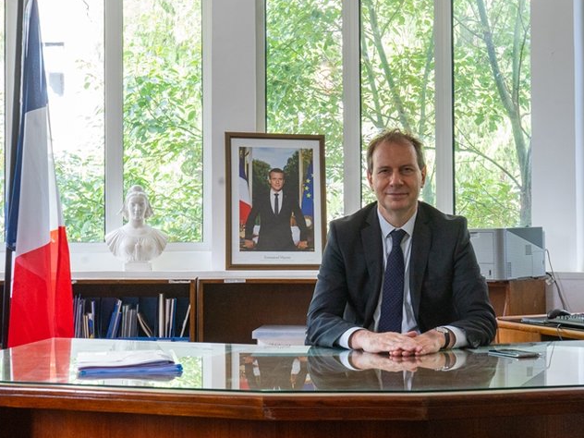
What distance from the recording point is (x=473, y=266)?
2.26 metres

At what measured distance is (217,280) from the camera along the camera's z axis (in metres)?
4.08

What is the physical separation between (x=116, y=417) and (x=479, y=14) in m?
3.63

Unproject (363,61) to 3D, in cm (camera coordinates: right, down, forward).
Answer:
(44, -97, 474)

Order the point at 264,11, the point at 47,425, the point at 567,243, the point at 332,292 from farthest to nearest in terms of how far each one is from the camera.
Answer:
the point at 264,11
the point at 567,243
the point at 332,292
the point at 47,425

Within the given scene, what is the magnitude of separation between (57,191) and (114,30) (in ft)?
4.96

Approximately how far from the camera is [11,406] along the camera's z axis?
1531mm

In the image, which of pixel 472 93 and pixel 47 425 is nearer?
pixel 47 425

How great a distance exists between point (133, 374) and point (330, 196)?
321 cm

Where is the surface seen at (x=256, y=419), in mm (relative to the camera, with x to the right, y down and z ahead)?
(-62, 353, 1359)

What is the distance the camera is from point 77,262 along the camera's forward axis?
449cm

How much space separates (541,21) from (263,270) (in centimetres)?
204

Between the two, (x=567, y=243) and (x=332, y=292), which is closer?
(x=332, y=292)

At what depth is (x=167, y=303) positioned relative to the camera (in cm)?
412

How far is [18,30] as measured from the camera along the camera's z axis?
332 cm

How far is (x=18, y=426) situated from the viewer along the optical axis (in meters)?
1.67

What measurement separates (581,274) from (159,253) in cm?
223

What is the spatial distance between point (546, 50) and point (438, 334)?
105 inches

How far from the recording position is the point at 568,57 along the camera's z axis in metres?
4.03

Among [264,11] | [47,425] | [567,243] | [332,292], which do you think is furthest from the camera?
[264,11]

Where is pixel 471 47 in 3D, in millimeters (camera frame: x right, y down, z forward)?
(1061, -1012, 4500)

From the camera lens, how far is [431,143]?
4.61m
